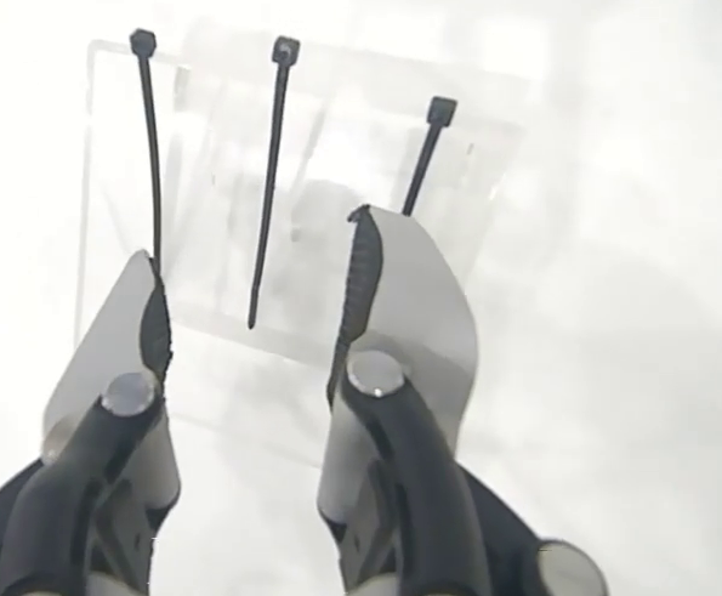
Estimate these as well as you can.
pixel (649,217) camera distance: 0.149m
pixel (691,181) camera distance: 0.145m
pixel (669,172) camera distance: 0.144m
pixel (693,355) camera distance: 0.162m
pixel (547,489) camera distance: 0.184m
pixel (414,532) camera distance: 0.066m
